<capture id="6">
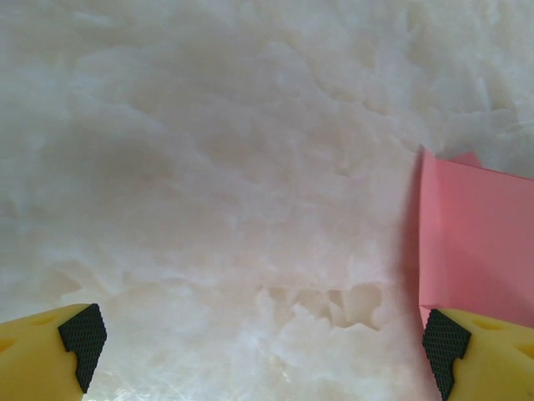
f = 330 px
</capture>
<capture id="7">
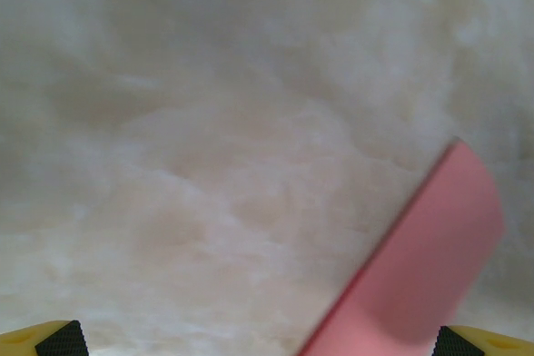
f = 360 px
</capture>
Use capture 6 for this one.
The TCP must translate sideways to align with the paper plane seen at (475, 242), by 139 mm to the right.
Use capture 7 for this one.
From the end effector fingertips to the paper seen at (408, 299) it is 170 mm.
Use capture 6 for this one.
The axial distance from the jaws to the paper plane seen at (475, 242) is 112 mm.
